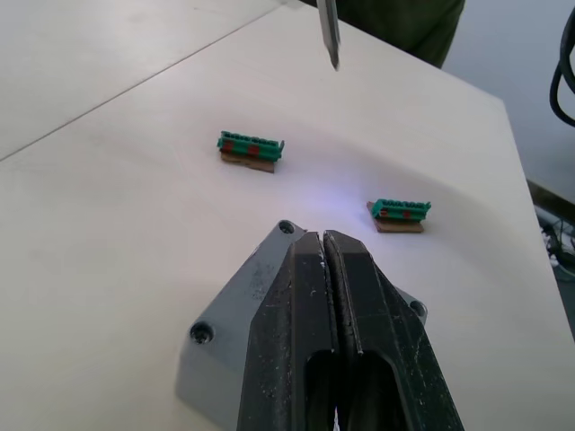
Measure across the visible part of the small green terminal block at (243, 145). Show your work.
True span ≈ 4.8 cm
Endpoints: (217, 141), (281, 152)
Span in the image = √((281 − 217)² + (152 − 141)²) = 65 px
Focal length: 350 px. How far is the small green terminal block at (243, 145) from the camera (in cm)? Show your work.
Distance = focal length × true span ÷ span in the image = 350 × 4.8 ÷ 65 = 25.8 cm
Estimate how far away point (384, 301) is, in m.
0.066
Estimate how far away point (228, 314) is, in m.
0.123
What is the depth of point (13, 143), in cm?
21.9
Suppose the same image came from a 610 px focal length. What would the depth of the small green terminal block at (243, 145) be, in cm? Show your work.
Distance = focal length × true span ÷ span in the image = 610 × 4.8 ÷ 65 = 45.0 cm
